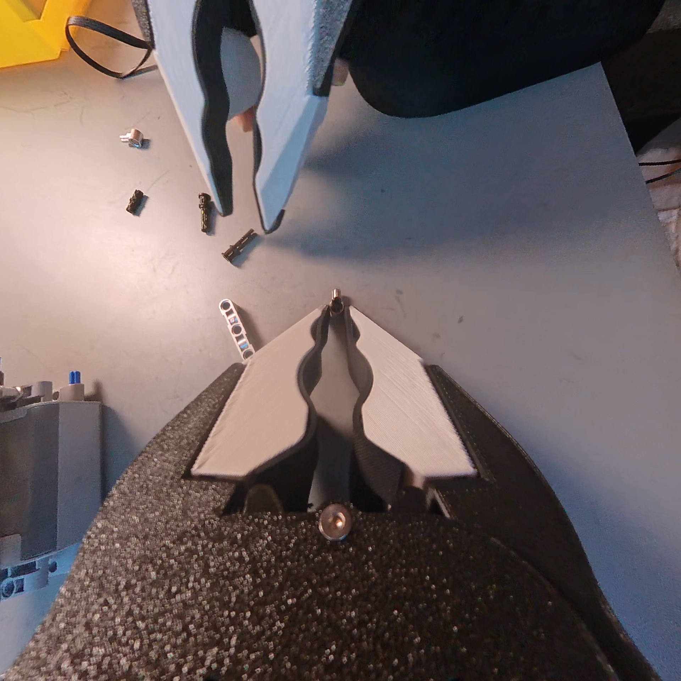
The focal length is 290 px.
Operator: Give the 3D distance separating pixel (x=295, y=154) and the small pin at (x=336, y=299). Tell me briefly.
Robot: Looks like 6.8 cm.
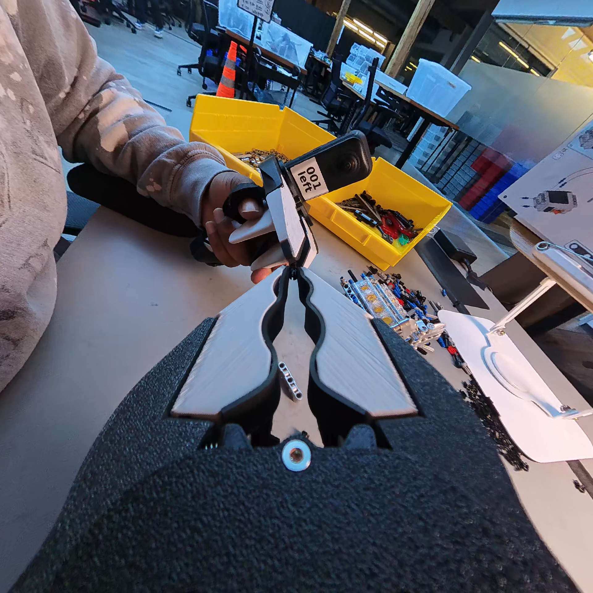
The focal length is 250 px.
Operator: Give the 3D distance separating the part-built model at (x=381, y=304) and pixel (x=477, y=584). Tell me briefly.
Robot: Looks like 24.4 cm.
